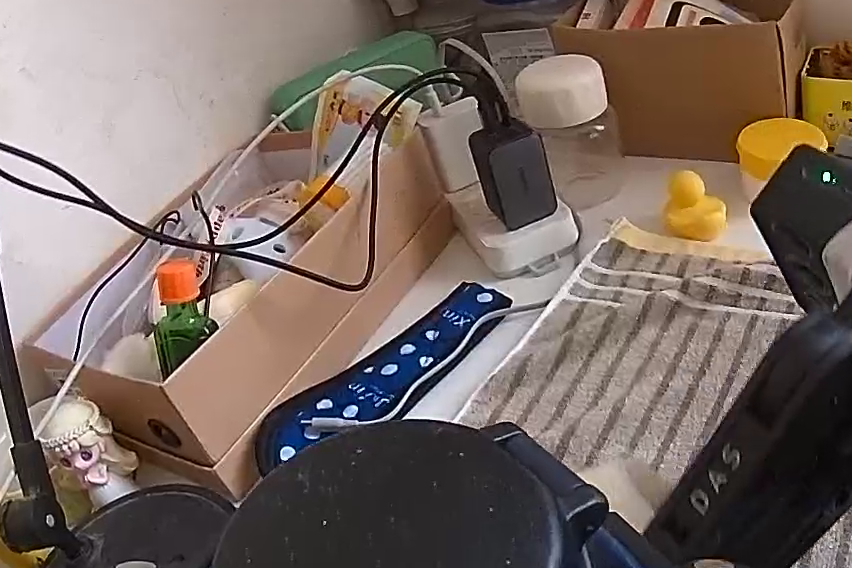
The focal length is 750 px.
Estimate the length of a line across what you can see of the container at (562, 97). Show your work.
True size ≈ 11.4 cm
Edges: (551, 57), (595, 205)
Size in the image = √((595 - 551)² + (205 - 57)²) = 154 px
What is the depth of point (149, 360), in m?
0.410
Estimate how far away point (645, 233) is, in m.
0.487
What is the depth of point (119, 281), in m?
0.507
